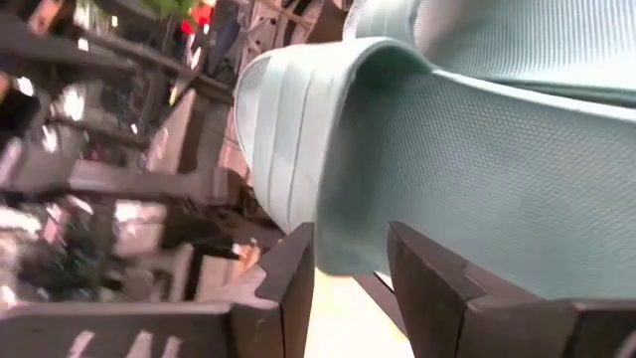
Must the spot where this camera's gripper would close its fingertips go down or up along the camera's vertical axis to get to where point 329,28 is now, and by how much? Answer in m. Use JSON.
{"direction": "up", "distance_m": 0.260}

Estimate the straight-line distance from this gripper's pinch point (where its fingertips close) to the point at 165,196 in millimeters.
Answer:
453

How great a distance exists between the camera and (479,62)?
0.157m

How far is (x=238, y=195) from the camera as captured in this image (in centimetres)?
52.9

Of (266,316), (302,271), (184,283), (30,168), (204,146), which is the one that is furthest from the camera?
(204,146)

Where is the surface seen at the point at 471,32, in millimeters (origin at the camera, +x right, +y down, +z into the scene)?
(76, -76, 166)

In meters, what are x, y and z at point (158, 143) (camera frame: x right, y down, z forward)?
(-0.593, -0.127, 1.150)

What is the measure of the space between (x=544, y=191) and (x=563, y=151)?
0.016 meters

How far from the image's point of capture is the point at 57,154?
450 millimetres

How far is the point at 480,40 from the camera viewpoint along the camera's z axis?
160 millimetres

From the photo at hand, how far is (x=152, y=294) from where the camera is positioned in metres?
0.924

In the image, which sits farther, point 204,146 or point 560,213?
point 204,146

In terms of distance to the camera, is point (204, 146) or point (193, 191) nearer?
point (193, 191)

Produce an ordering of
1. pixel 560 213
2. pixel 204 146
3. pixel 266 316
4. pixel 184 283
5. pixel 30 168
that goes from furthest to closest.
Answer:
pixel 204 146, pixel 184 283, pixel 30 168, pixel 560 213, pixel 266 316

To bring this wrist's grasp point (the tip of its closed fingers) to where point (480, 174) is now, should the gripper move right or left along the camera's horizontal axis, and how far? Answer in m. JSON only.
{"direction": "right", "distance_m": 0.055}

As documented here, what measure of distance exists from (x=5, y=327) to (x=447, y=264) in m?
0.074

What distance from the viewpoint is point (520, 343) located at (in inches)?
1.77

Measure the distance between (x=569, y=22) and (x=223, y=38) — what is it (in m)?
3.940

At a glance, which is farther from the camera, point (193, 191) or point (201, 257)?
point (201, 257)

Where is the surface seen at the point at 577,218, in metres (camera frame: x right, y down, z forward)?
(0.088, 0.014, 0.111)

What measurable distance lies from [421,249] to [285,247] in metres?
0.035

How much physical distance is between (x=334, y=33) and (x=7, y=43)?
411 millimetres

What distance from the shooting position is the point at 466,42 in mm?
167

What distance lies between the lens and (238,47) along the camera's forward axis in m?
3.732

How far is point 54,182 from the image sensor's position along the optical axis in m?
0.427

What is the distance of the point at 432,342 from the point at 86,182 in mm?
518

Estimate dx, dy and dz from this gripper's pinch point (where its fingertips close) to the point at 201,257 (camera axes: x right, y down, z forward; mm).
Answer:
(-352, 198, 786)
